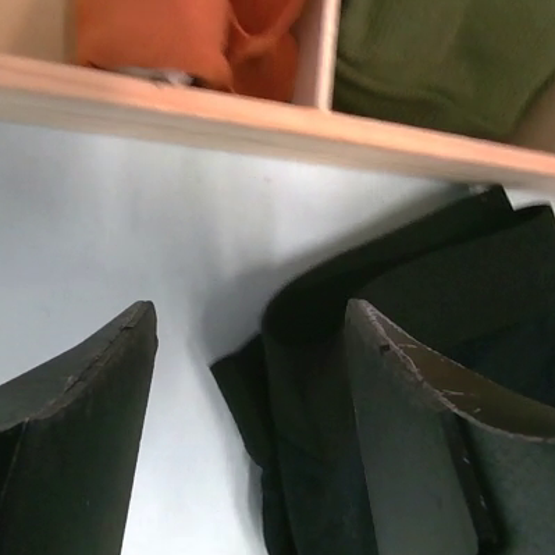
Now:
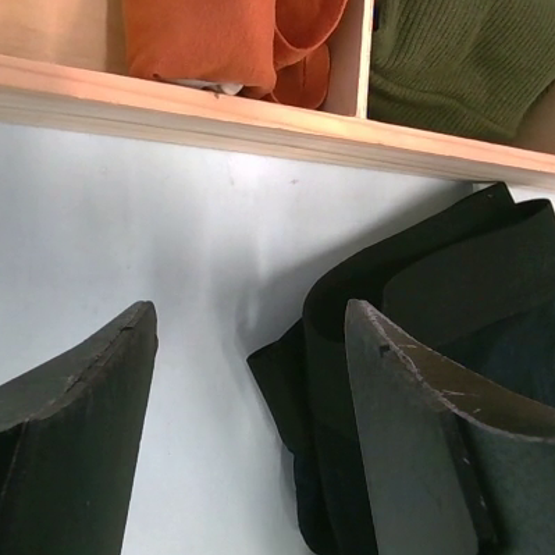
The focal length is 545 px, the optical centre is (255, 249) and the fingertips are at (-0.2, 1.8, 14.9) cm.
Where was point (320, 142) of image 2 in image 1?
[283, 137]
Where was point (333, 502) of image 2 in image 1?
[296, 519]
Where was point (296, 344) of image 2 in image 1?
[258, 353]
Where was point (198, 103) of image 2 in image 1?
[138, 94]
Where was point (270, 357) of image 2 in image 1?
[232, 366]
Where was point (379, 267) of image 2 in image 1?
[351, 273]
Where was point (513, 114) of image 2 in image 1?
[506, 111]
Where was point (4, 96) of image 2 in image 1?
out of view
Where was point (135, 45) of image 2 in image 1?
[80, 33]
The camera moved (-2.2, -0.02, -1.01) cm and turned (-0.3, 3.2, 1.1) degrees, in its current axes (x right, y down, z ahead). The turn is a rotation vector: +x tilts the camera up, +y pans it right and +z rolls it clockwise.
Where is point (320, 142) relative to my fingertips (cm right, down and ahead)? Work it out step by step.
Same point in image 1: (283, 137)
Lens distortion: small
Corrected for the turn = (283, 137) rotated by (0.3, -3.2, -1.1) degrees = (250, 134)
Parallax in x = 250 - 320 = -70 px
Pixels from centre = 250 - 255 = -5 px
Depth = (focal length * move right - pixels from centre * move ahead) / parallax = (545 * (-2.2) - (-5) * (-1.01)) / (-70) = (-1199 - 5.05) / (-70) = -1204.05 / (-70) = 17.2 cm
Right of the camera = (x - centre x) * depth / focal length = (320 - 255) * 17.2 / 545 = 2.1 cm
Down from the camera = (y - centre y) * depth / focal length = (142 - 249) * 17.2 / 545 = -3.4 cm
Offset = (right, down, depth) - fingertips = (2.1, -3.4, 17.2) - (-0.2, 1.8, 14.9) = (2.3, -5.2, 2.3) cm
Would closing now pinch that exact spot? no
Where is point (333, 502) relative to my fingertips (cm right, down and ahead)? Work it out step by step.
Same point in image 1: (296, 519)
Lens distortion: small
Corrected for the turn = (296, 519) rotated by (0.3, -3.2, -1.1) degrees = (271, 514)
Parallax in x = 271 - 333 = -62 px
Pixels from centre = 271 - 255 = 16 px
Depth = (focal length * move right - pixels from centre * move ahead) / parallax = (545 * (-2.2) - 16 * (-1.01)) / (-62) = (-1199 - (-16.16)) / (-62) = -1182.84 / (-62) = 19.1 cm
Right of the camera = (x - centre x) * depth / focal length = (333 - 255) * 19.1 / 545 = 2.7 cm
Down from the camera = (y - centre y) * depth / focal length = (502 - 249) * 19.1 / 545 = 8.9 cm
Offset = (right, down, depth) - fingertips = (2.7, 8.9, 19.1) - (-0.2, 1.8, 14.9) = (2.9, 7.1, 4.2) cm
Would closing now pinch that exact spot? no
